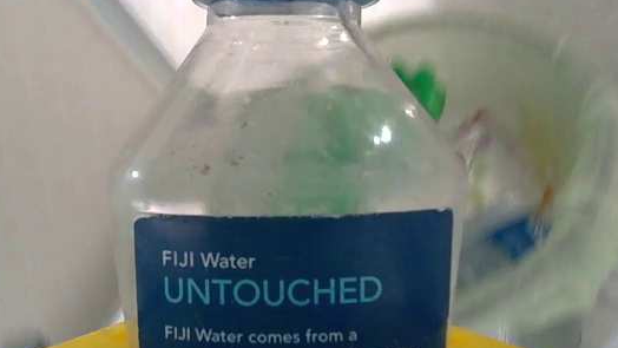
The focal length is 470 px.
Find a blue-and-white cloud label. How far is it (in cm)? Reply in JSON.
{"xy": [290, 328], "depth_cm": 5.5}
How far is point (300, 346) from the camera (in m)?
0.055
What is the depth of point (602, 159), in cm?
22.5
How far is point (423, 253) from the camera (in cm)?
6.0
